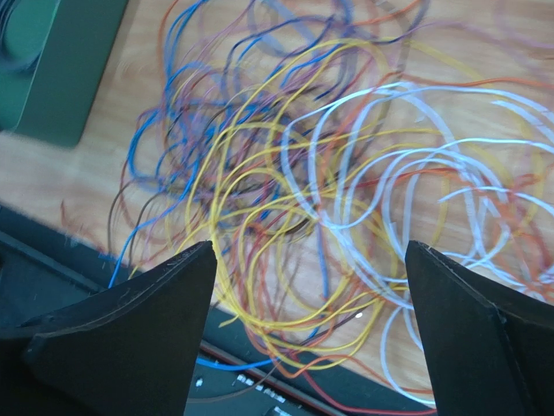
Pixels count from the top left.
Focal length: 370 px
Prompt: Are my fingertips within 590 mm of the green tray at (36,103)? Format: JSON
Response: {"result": true}

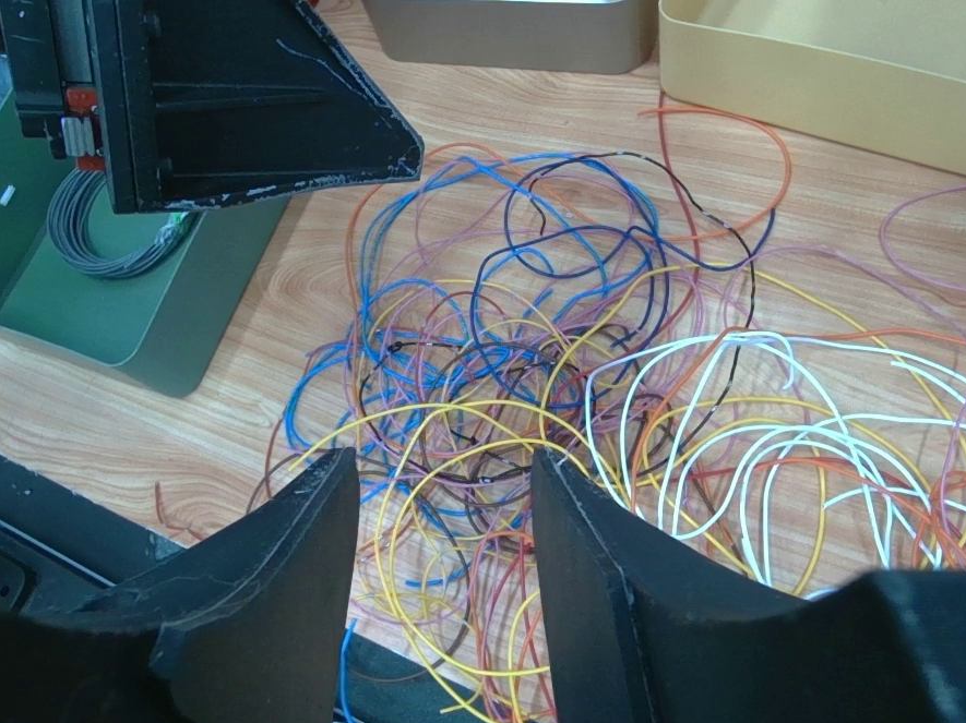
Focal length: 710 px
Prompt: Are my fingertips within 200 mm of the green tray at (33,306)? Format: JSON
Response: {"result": false}

